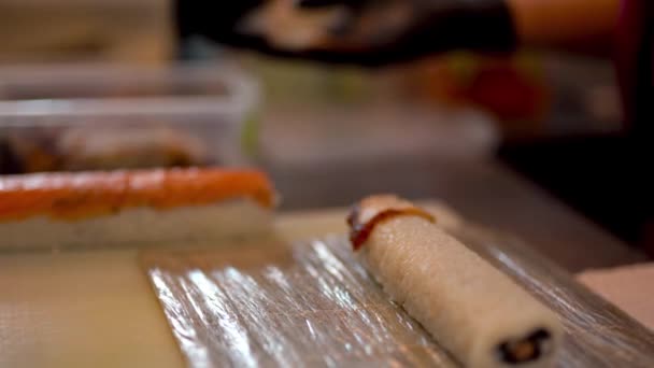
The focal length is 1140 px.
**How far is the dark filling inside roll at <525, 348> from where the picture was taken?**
18.2 inches

